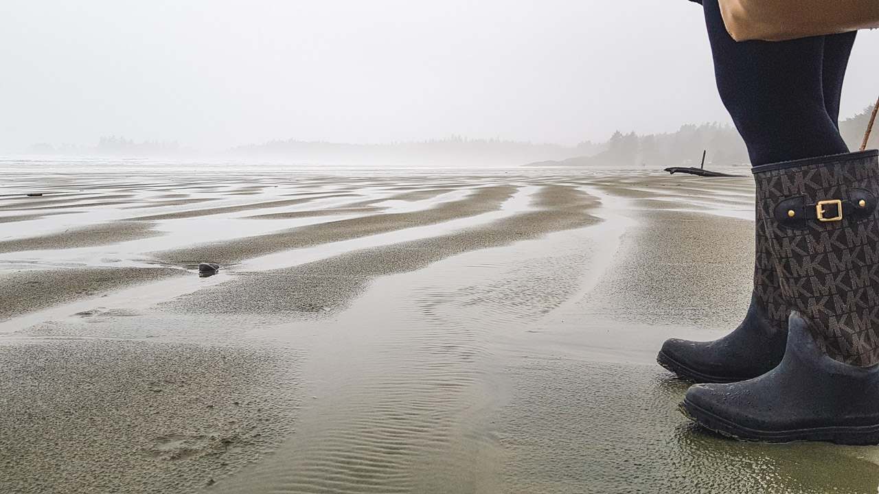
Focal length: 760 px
The camera is separated from the rubber rain boot @ (744, 339) by 0.89 m.
